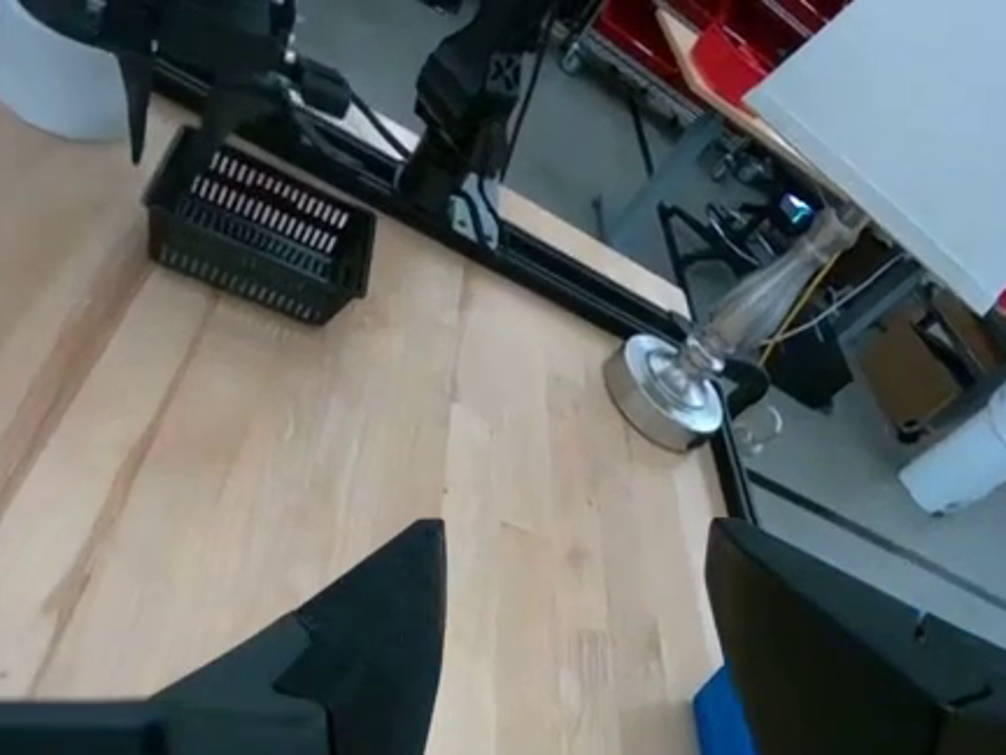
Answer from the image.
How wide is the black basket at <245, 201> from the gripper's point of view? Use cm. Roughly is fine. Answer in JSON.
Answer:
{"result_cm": 15}
